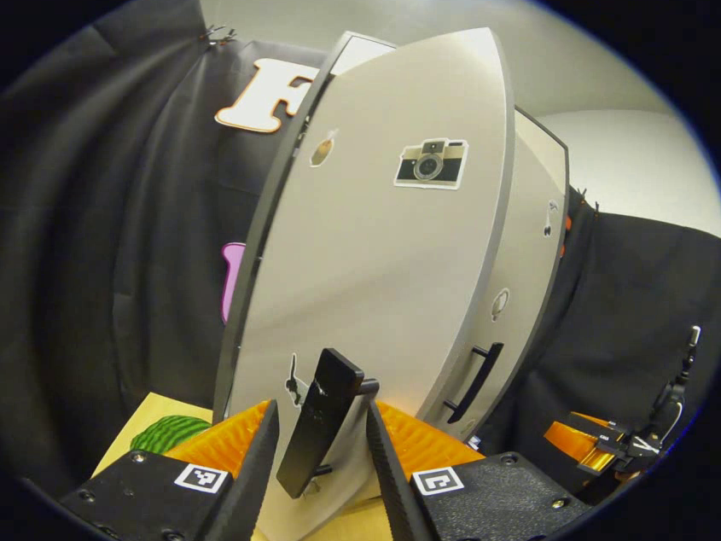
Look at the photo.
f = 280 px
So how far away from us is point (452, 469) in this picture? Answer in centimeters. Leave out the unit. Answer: 7
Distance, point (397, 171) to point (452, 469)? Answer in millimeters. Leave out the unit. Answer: 183
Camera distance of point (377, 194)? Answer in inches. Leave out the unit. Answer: 7
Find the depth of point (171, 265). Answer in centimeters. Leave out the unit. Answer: 55
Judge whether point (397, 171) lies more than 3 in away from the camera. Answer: yes
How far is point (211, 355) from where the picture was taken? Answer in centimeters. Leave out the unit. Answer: 62
